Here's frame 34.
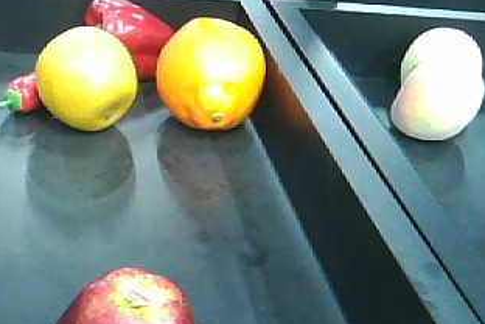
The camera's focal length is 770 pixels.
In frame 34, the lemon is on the left.
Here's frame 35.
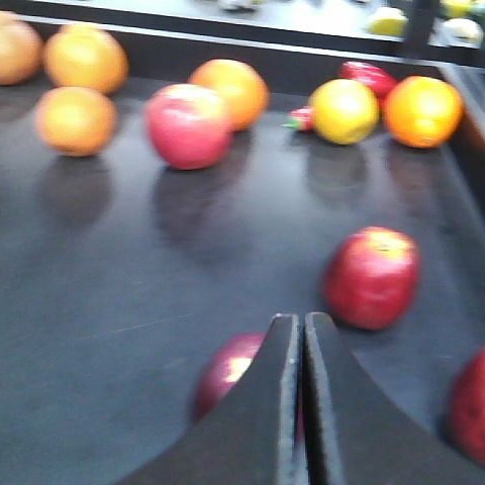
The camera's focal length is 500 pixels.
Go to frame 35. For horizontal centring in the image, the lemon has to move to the left.
